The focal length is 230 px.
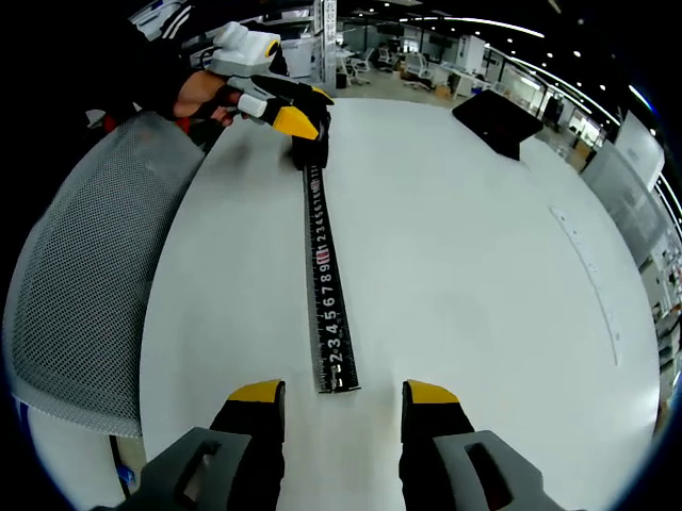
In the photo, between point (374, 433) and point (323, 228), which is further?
point (323, 228)

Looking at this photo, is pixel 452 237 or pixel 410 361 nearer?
pixel 410 361

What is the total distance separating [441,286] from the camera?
17.8 cm

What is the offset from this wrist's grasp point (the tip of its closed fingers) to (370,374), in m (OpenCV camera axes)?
(0.014, 0.009, 0.017)

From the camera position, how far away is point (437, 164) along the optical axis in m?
0.281

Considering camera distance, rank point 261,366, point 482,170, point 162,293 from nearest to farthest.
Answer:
1. point 261,366
2. point 162,293
3. point 482,170

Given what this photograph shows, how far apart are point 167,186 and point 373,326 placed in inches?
13.65

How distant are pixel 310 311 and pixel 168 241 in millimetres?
201

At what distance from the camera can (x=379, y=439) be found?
0.388 feet

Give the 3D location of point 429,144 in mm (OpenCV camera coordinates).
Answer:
(145, -211, 316)

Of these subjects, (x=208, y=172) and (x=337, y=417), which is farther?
(x=208, y=172)

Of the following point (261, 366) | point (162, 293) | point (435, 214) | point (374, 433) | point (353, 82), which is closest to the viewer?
point (374, 433)

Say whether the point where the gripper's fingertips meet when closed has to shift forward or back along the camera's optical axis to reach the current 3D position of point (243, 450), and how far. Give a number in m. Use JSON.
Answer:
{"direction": "back", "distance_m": 0.078}

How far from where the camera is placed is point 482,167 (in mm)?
284

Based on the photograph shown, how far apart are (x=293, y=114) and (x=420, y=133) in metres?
0.262

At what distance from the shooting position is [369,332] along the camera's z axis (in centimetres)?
16.0

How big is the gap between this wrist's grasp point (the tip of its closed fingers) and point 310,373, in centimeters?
3.2

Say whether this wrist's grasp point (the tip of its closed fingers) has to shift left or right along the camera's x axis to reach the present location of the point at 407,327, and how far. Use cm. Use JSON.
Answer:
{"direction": "right", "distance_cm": 4.4}

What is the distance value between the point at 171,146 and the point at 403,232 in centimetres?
38.8

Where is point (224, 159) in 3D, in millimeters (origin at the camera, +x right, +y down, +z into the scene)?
(-197, -184, 305)

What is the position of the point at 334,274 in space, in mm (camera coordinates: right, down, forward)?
(-7, 3, 176)

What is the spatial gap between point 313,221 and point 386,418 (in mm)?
178

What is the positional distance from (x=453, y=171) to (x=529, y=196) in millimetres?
142

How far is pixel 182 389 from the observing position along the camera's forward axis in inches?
5.00

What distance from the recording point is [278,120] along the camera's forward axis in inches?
7.48

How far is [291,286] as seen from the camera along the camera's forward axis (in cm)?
18.0

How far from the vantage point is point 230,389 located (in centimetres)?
13.3
